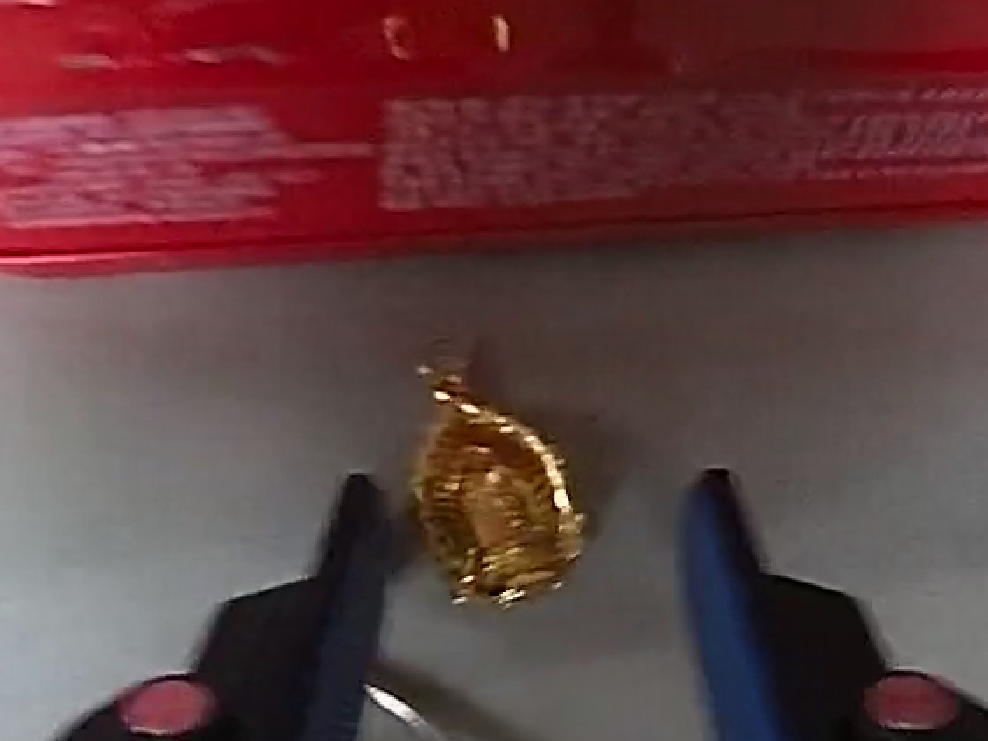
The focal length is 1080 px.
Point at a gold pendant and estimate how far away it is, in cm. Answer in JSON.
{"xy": [501, 510], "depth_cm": 12.7}
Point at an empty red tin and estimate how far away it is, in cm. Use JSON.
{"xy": [712, 90], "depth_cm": 11.0}
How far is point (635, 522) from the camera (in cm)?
13.4
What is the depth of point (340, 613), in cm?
10.3
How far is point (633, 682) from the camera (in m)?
0.13
